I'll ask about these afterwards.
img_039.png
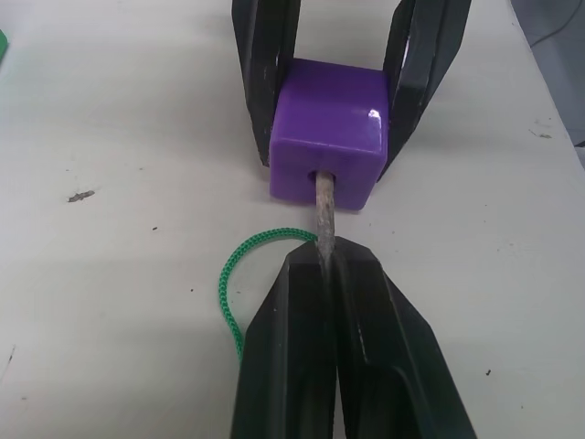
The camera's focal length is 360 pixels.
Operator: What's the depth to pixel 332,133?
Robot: 87mm
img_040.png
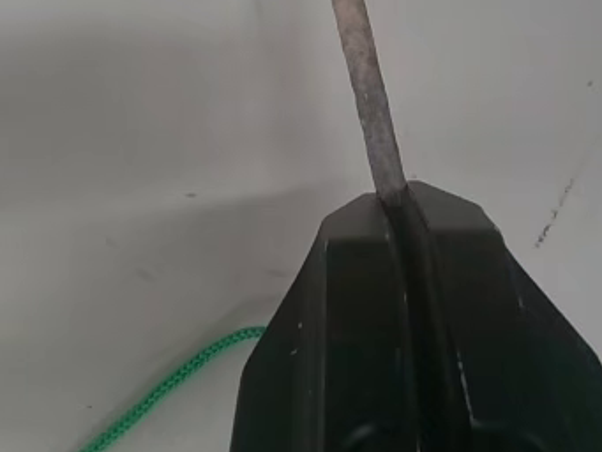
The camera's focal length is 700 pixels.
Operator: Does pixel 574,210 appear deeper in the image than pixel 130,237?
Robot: yep
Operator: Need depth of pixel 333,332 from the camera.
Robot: 66mm
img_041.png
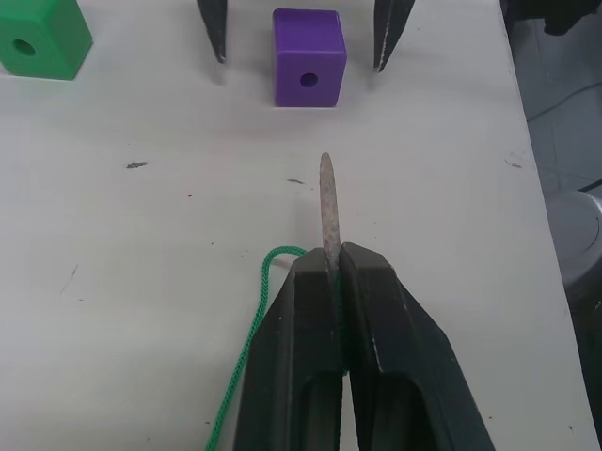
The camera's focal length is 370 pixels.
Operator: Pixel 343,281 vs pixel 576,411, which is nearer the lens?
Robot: pixel 343,281
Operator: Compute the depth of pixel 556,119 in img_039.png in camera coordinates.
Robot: 134mm
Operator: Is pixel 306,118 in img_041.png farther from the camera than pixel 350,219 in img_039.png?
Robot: yep
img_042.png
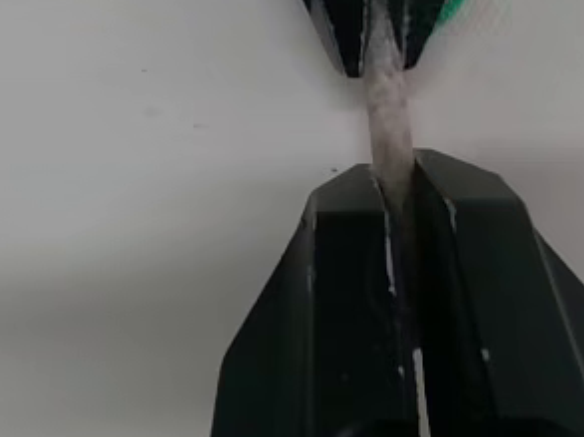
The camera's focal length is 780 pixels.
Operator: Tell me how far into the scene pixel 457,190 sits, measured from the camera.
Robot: 81mm
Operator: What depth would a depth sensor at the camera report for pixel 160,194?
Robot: 108mm
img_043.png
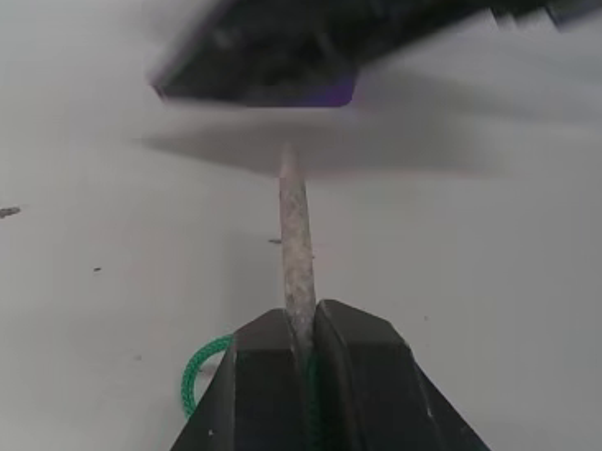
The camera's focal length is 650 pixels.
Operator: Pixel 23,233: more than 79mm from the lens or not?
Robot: yep
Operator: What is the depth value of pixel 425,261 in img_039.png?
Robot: 104mm
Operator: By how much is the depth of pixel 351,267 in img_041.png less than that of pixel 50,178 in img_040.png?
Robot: 38mm
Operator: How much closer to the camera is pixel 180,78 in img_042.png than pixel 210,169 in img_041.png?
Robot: 35mm
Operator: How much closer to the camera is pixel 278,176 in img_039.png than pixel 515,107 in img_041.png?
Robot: 82mm
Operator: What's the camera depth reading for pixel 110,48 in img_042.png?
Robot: 111mm
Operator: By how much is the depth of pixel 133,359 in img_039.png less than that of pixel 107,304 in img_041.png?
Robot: 28mm
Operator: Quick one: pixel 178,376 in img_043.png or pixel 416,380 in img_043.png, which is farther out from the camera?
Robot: pixel 178,376 in img_043.png
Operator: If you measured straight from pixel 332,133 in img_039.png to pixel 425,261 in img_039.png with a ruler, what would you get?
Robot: 47mm
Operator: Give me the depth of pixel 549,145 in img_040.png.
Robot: 143mm
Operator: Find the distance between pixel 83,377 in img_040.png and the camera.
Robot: 124mm
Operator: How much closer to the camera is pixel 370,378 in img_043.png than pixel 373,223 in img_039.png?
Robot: 35mm
